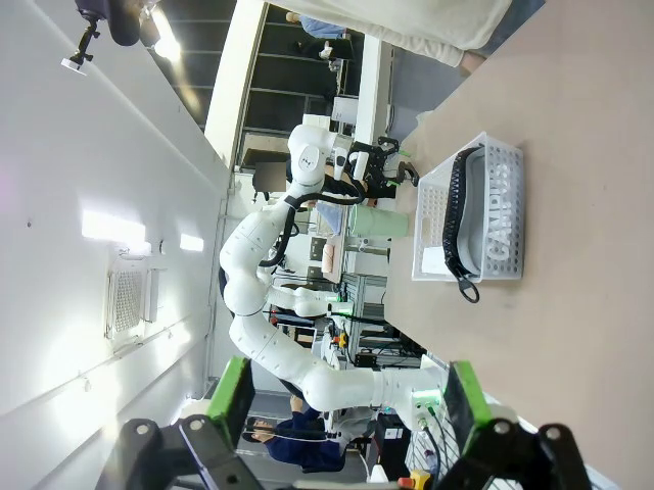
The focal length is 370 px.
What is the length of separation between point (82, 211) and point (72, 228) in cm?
22.4

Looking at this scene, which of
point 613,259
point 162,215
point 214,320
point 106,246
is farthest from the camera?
point 214,320

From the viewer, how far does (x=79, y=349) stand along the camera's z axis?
2.89 metres

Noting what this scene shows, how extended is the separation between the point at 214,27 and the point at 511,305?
6.13 metres

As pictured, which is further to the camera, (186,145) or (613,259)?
(186,145)

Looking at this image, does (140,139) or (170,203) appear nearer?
(140,139)

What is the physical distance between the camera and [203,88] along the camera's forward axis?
17.479 feet

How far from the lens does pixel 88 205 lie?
311.2 centimetres

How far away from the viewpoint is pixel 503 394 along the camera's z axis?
592 mm

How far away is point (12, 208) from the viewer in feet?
6.86

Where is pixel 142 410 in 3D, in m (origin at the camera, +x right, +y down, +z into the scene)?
(-2.204, 1.902, 3.966)

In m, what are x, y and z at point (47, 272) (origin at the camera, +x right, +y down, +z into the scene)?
(-2.291, 0.129, 2.530)

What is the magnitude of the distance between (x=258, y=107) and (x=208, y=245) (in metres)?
2.54

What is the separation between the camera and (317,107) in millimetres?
5769

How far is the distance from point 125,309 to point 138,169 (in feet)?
5.47

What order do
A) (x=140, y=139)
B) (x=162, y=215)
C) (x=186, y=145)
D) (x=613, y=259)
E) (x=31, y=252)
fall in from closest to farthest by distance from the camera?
(x=613, y=259) → (x=31, y=252) → (x=140, y=139) → (x=162, y=215) → (x=186, y=145)

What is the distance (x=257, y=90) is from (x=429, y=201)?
5.52 m

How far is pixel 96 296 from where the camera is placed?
3235mm

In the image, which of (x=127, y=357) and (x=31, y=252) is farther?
(x=127, y=357)

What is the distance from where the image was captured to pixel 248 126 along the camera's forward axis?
230.48 inches

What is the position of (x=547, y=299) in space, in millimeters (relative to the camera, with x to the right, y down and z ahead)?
(330, 63, 475)

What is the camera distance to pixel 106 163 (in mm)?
3369

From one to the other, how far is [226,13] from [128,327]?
477.8cm
